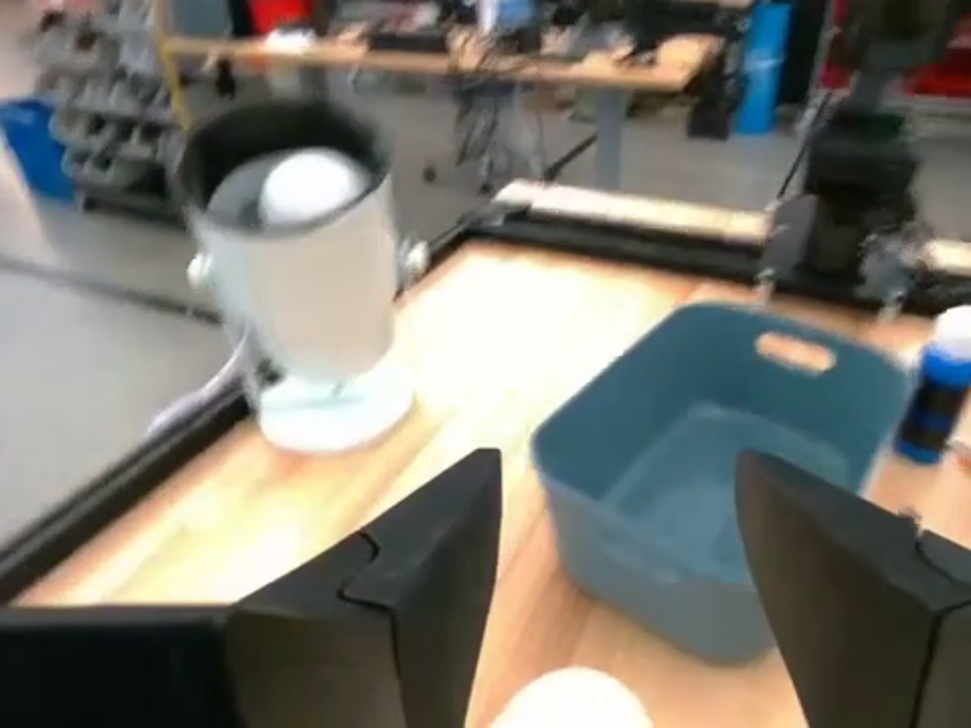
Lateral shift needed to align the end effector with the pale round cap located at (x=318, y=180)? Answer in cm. Left 14.2 cm
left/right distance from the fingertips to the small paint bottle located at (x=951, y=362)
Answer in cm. Right 21.5 cm
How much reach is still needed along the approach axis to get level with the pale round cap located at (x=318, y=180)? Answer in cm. 26.4 cm
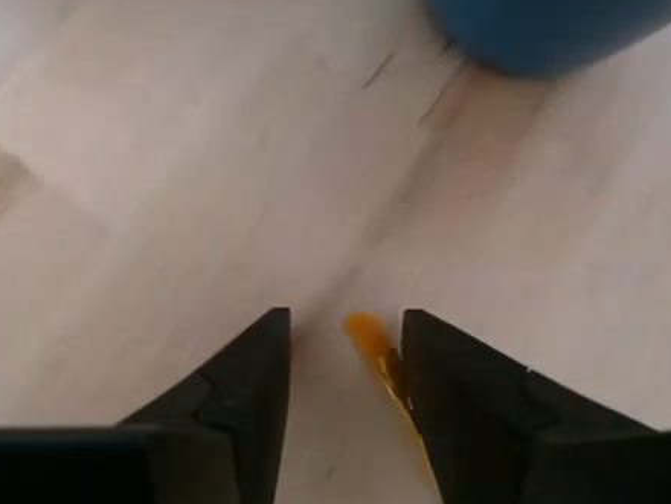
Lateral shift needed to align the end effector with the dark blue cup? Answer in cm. Right 4.0 cm
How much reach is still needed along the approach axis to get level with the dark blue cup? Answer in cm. 2.1 cm
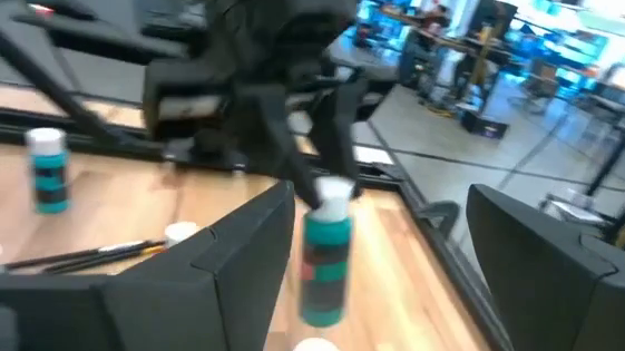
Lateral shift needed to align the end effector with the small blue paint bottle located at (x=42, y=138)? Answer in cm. Left 34.7 cm
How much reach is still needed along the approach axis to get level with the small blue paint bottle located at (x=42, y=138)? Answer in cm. 27.3 cm
